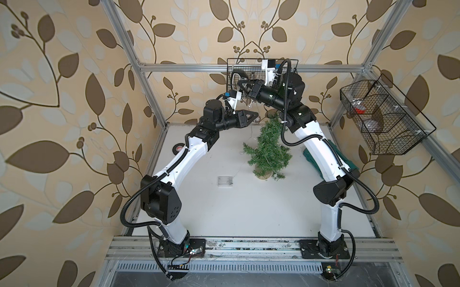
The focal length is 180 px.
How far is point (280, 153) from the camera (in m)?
0.77
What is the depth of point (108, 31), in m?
0.76
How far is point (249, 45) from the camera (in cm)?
86.3
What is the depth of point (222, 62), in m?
0.93
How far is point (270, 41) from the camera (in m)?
0.84
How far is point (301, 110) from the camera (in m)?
0.55
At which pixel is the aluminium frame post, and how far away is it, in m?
(136, 65), 0.921 m
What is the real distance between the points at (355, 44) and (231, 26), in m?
0.61
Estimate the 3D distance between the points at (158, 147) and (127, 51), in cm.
57.5
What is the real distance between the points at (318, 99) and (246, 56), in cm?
53.3
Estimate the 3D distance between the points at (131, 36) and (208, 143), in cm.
70.3
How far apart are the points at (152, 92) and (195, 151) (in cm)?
75.0
